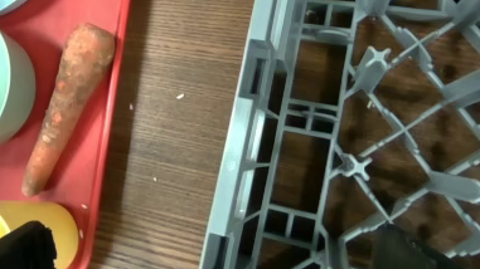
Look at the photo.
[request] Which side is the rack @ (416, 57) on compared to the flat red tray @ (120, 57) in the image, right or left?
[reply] Right
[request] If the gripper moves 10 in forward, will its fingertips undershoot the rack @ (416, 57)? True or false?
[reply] False
